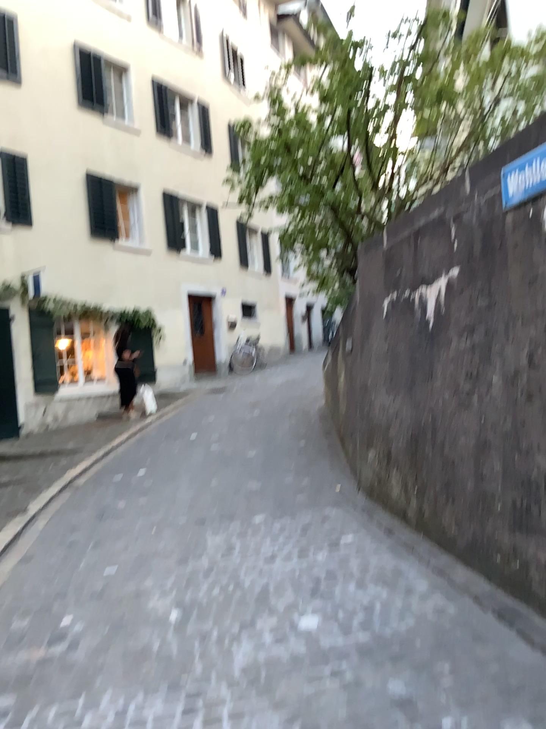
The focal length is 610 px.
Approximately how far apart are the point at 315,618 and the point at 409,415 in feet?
5.12

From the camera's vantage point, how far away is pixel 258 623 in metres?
3.17

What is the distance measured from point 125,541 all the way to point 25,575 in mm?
765

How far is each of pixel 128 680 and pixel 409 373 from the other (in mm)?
2567

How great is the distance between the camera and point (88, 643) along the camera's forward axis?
10.3ft

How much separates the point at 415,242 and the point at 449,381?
107 cm

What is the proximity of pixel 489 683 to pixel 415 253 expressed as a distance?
8.74 feet

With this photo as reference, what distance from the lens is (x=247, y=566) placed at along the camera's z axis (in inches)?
157

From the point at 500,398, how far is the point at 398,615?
1230 mm

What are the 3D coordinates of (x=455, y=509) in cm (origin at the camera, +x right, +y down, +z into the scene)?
(107, 89, 353)

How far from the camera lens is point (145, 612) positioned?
11.3 feet

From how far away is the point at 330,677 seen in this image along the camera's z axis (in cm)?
260

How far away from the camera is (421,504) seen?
13.0 feet

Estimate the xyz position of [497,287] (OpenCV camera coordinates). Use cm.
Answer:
(119, -36, 319)

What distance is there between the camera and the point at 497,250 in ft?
10.4

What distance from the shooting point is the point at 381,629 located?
297 cm

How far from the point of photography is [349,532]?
14.4ft

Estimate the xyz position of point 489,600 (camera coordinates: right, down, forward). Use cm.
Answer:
(110, 123, 306)
